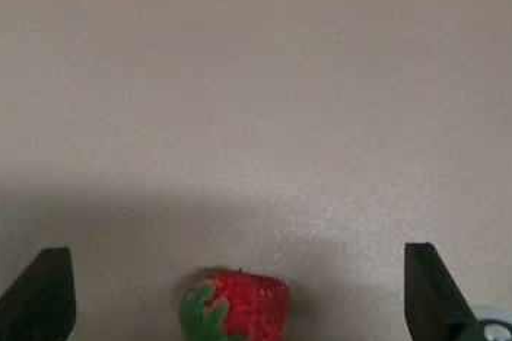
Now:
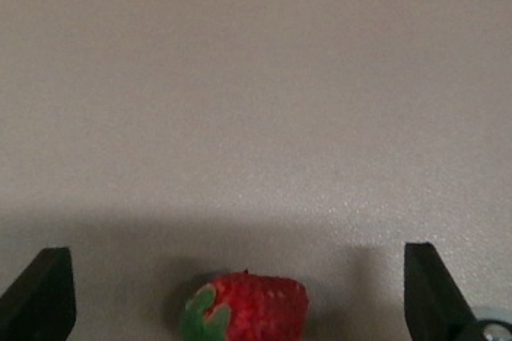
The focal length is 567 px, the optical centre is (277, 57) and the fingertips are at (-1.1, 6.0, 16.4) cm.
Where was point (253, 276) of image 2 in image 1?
[246, 274]
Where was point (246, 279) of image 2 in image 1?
[241, 278]
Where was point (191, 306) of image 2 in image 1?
[192, 298]
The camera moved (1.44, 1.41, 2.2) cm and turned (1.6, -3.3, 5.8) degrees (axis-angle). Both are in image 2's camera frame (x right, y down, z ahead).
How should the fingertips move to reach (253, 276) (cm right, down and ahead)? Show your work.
Same point in image 1: (246, 274)
Lens distortion: small
Corrected for the turn = (246, 274) rotated by (-1.6, 3.3, -5.8) degrees = (302, 293)
Disparity in x = 302 - 253 = 49 px
Pixels from centre = 302 - 277 = 25 px
Depth = (focal length * move right - pixels from centre * move ahead) / disparity = (567 * 1.44 - 25 * 2.2) / 49 = (816.48 - 55) / 49 = 761.48 / 49 = 15.5 cm
Right of the camera = (x - centre x) * depth / focal length = (253 - 277) * 15.5 / 567 = -0.7 cm
Down from the camera = (y - centre y) * depth / focal length = (276 - 57) * 15.5 / 567 = 6.0 cm
From the fingertips = (right, down, depth) - fingertips = (-0.7, 6.0, 15.5) - (-1.1, 6.0, 16.4) = (0.4, 0.0, -0.9) cm
Between the fingers? yes
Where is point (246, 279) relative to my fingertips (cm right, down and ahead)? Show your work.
Same point in image 1: (241, 278)
Lens distortion: small
Corrected for the turn = (241, 278) rotated by (-1.6, 3.3, -5.8) degrees = (297, 297)
Disparity in x = 297 - 246 = 51 px
Pixels from centre = 297 - 277 = 20 px
Depth = (focal length * move right - pixels from centre * move ahead) / disparity = (567 * 1.44 - 20 * 2.2) / 51 = (816.48 - 44) / 51 = 772.48 / 51 = 15.1 cm
Right of the camera = (x - centre x) * depth / focal length = (246 - 277) * 15.1 / 567 = -0.8 cm
Down from the camera = (y - centre y) * depth / focal length = (279 - 57) * 15.1 / 567 = 5.9 cm
From the fingertips = (right, down, depth) - fingertips = (-0.8, 5.9, 15.1) - (-1.1, 6.0, 16.4) = (0.3, -0.1, -1.3) cm
Between the fingers? yes
